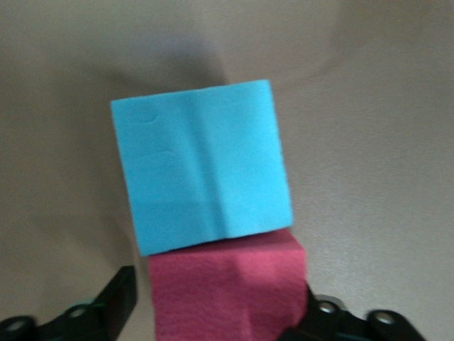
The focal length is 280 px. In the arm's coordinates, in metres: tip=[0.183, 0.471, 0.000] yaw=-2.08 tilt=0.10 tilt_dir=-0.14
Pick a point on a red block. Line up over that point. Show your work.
Red block: pixel (238, 289)
Going straight down, the gripper lands at: (210, 271)
Offset right in the image ≈ 0.016 m
Offset up in the image ≈ 0.016 m, after correcting for the viewing angle (in raw pixels, the point is below the landing spot)
Image right, in the arm's axes = (cos(yaw), sin(yaw)) = (cos(-2.08), sin(-2.08)) = (-0.487, -0.873)
Image up, in the arm's axes = (-sin(yaw), cos(yaw)) = (0.873, -0.487)
Move = offset right × image right + offset up × image up = 0.016 × (-0.487, -0.873) + 0.016 × (0.873, -0.487) = (0.006, -0.022) m
Goal = tip + move = (0.183, 0.471) + (0.006, -0.022) = (0.189, 0.449) m
Length of the move = √(0.006² + (-0.022)²) = 0.023 m
Lined up before moving (within 0.02 m)? 0.023 ≥ 0.02, so no
